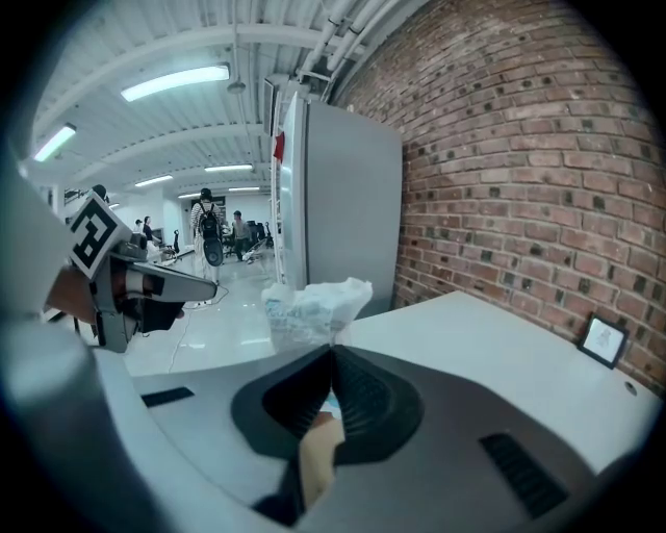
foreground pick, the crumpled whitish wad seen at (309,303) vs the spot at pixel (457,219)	crumpled whitish wad seen at (309,303)
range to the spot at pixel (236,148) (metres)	2.78
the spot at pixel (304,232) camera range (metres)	0.58
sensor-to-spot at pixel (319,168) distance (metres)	0.53
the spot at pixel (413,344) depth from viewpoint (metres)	0.32
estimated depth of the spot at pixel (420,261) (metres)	0.75
